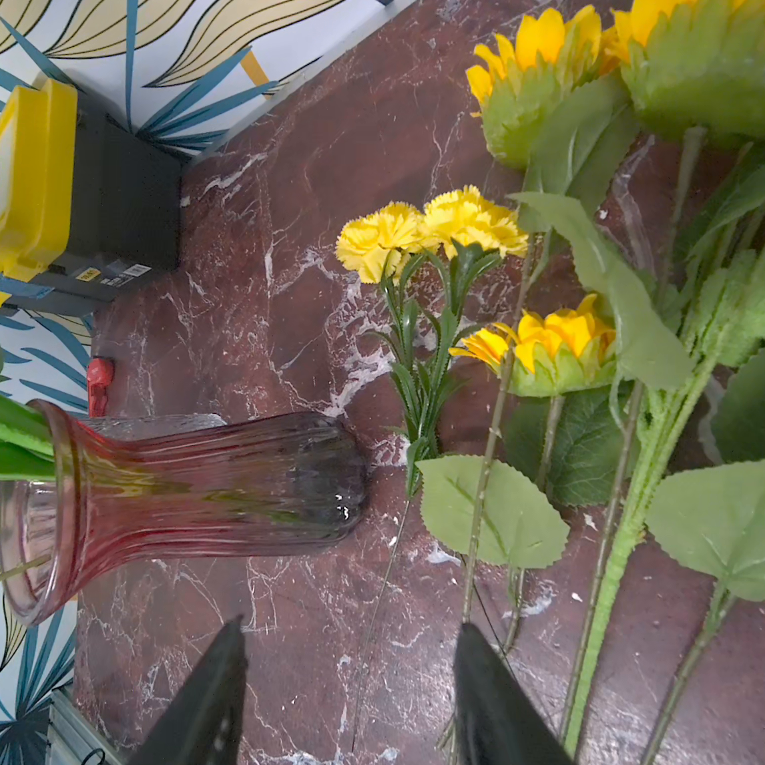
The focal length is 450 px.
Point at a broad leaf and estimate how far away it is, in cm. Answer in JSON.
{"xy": [651, 354], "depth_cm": 18.6}
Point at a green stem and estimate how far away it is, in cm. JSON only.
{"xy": [723, 599], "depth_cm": 21.6}
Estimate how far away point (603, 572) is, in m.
0.242
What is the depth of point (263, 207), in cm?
47.1
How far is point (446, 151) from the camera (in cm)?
33.2
